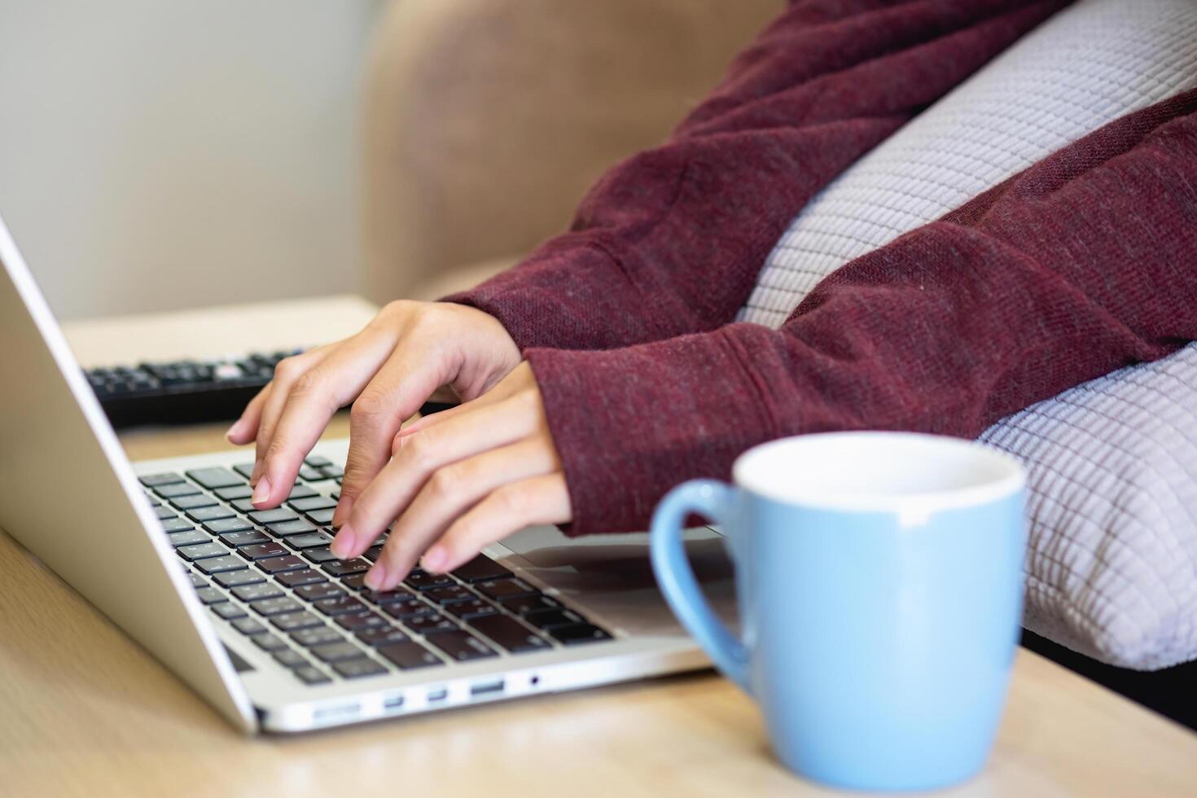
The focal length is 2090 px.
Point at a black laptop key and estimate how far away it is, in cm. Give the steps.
Position in the image: (509, 633)
Opposite edges: (471, 619), (550, 647)
Size in pixels = √((550 - 471)² + (647 - 619)²) = 84 px
Real size ≈ 2.8 cm
Depth = focal length × real size / size in pixels = 2090 × 2.8 / 84 = 69.7 cm
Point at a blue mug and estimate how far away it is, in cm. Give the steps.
Position in the image: (863, 601)
Opposite edges: (773, 443), (964, 777)
Size in pixels = √((964 - 773)² + (777 - 443)²) = 385 px
Real size ≈ 11.2 cm
Depth = focal length × real size / size in pixels = 2090 × 11.2 / 385 = 60.8 cm
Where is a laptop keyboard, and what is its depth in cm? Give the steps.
Position in the image: (331, 593)
Opposite edges: (160, 520), (608, 639)
Size in pixels = √((608 - 160)² + (639 - 520)²) = 464 px
Real size ≈ 16.4 cm
Depth = focal length × real size / size in pixels = 2090 × 16.4 / 464 = 73.9 cm
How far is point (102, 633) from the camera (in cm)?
74.6
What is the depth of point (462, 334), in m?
0.89
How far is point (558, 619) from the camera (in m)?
0.71
